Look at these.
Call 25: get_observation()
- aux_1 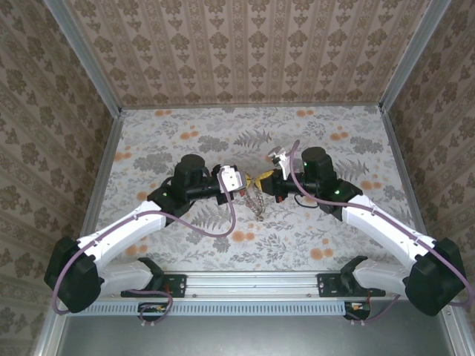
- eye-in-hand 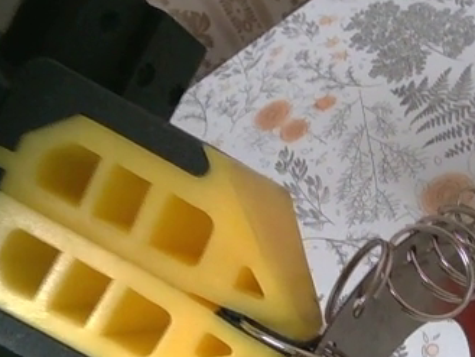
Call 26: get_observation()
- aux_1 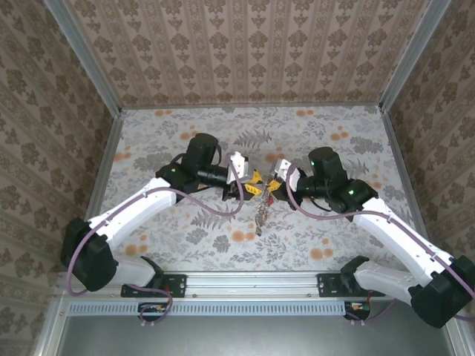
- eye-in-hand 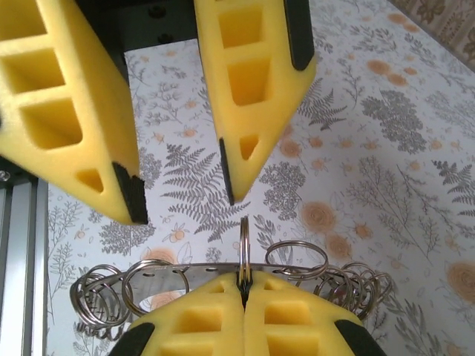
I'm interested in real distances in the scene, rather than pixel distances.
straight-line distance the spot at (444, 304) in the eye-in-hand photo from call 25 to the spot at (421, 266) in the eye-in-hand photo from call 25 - 0.01 meters
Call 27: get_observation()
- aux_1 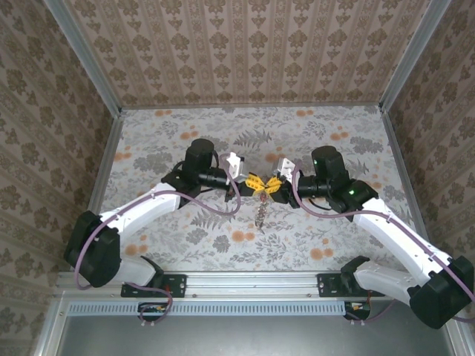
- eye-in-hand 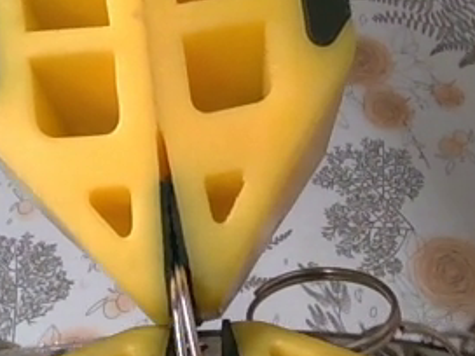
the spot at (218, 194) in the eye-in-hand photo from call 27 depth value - 0.09 meters
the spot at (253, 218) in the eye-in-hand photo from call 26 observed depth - 0.35 meters
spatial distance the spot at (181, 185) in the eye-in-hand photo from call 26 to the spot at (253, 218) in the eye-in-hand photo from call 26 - 0.10 meters
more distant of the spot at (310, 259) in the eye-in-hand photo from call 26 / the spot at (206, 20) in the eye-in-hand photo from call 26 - The spot at (310, 259) in the eye-in-hand photo from call 26
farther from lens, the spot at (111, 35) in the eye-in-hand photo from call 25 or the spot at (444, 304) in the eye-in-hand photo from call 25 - The spot at (111, 35) in the eye-in-hand photo from call 25
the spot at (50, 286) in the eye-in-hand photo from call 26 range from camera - 0.30 meters
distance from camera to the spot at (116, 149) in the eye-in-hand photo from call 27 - 0.08 meters
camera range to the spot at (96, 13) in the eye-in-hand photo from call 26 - 0.09 meters
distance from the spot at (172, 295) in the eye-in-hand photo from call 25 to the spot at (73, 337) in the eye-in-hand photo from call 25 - 0.02 meters
